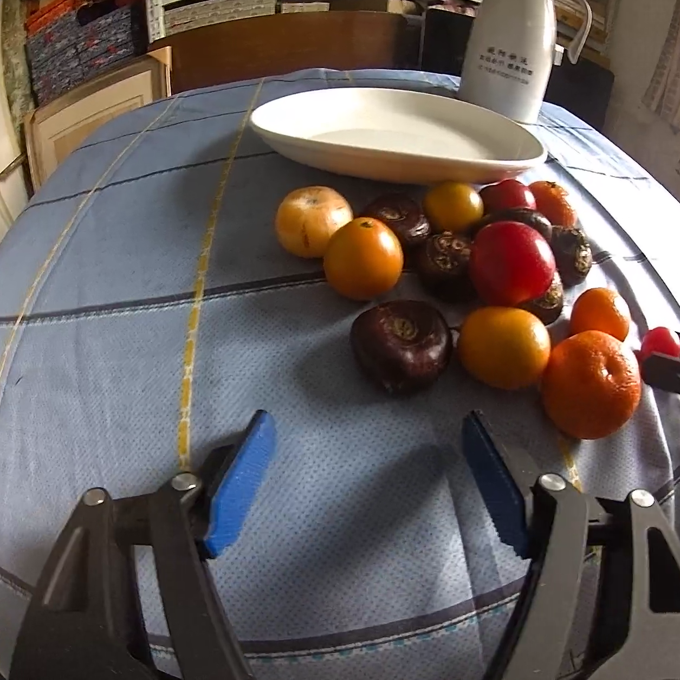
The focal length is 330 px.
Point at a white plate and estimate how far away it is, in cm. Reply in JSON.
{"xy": [368, 133], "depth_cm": 28.5}
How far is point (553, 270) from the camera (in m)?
0.131
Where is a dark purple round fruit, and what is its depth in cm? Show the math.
Location: (401, 341)
Edge pixels: (358, 364), (448, 328)
Span in the image = sqrt((448 - 358)^2 + (364 - 328)^2) = 97 px
True span: about 4.0 cm
Depth = focal length * true span / span in the image = 330 * 4.0 / 97 = 13.6 cm
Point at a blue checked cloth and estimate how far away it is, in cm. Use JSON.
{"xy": [368, 563], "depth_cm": 9.4}
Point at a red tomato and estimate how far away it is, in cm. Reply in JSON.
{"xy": [512, 265], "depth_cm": 12.6}
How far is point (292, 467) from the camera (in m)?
0.114
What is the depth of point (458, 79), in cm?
53.9
